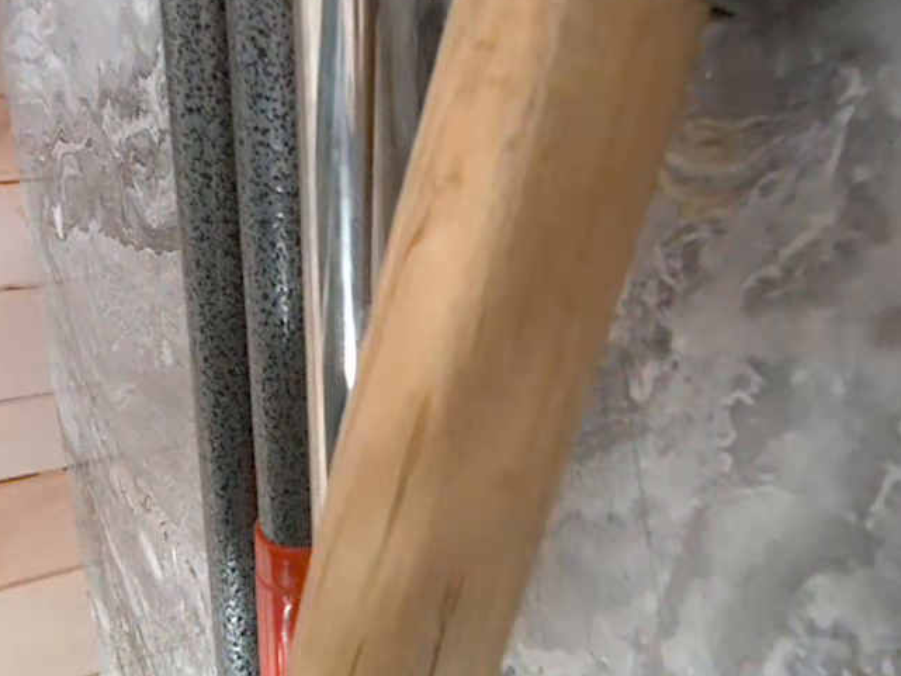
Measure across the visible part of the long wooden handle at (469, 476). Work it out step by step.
Real span ≈ 2.4 cm
Edges: (340, 442), (551, 498)
Span in the image = √((551 − 340)² + (498 − 442)²) = 218 px
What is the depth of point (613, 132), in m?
0.091
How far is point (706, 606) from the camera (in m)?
0.137
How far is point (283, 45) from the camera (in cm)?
17.9
